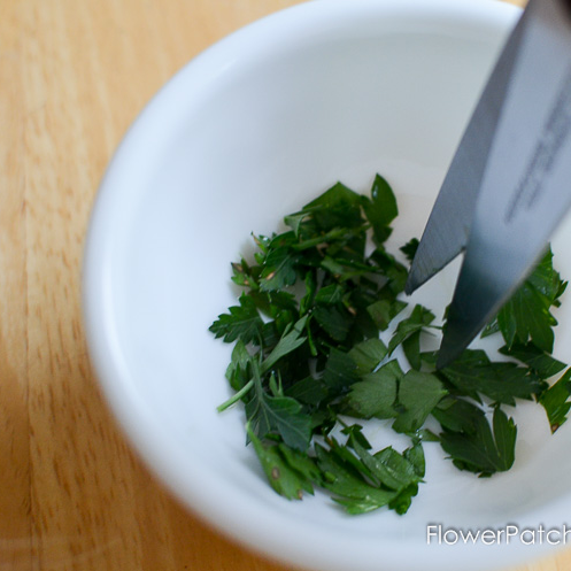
Tell me the distance from the camera to the stainless steel blade at (463, 175). I need it in millimetres. Roughly is fine. Return JSON.
=> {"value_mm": 222}
Using depth, how far is the stainless steel blade at (463, 175) from the surface at (419, 396)? I need it in millimetres. Roughly is fine. Return JSON.
=> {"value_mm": 53}
Let me know the depth of the surface at (419, 396). I need it in millimetres. Roughly is fine. Return JSON.
=> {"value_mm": 236}
distance from camera to the surface at (45, 272)? I need it in millimetres. Roughly is fine. Return JSON.
=> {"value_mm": 266}
The surface at (14, 102) is how far from the camera? I need it in millimetres. Roughly is fine. Return JSON.
=> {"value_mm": 288}
Q: distance between the surface at (365, 35) and the surface at (45, 272)? I need it in millimetres. Roughly is fine. Return JSON.
=> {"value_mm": 105}
Estimate the distance from the camera to the surface at (365, 35). I need it in millimetres. Roughly is fine. Return JSON.
=> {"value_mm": 231}
